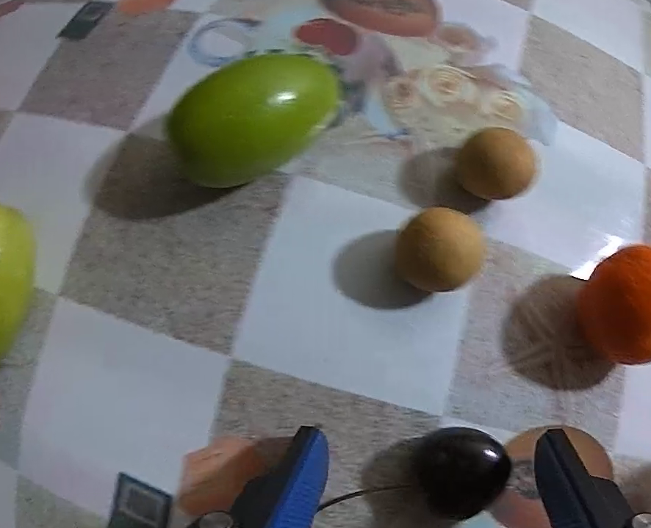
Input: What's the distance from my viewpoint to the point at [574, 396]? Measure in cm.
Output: Approx. 13.0 centimeters.
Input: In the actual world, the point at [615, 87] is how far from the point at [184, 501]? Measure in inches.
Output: Approx. 9.4 inches.
